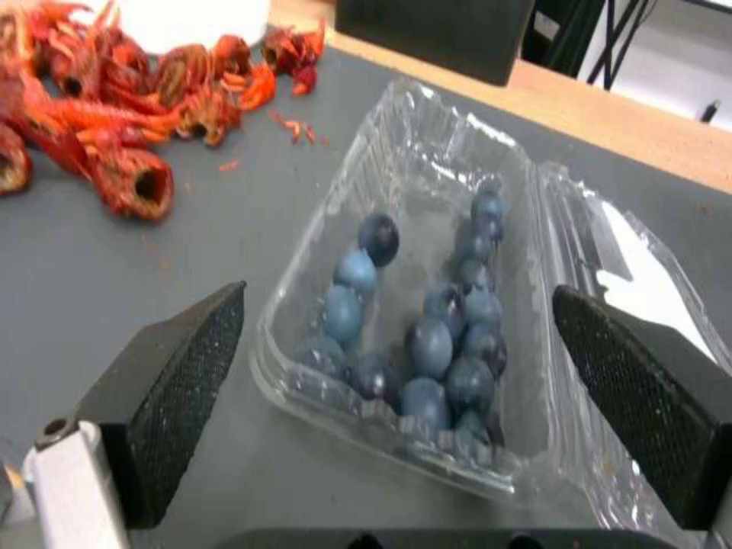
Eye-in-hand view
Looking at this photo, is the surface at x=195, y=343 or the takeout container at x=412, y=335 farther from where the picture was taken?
takeout container at x=412, y=335

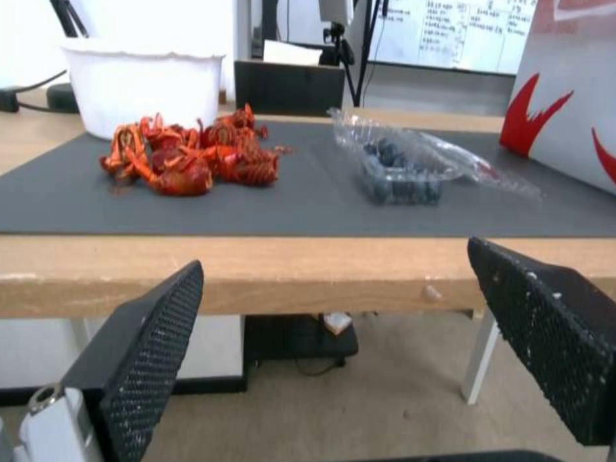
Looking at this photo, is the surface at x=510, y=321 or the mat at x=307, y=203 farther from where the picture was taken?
mat at x=307, y=203

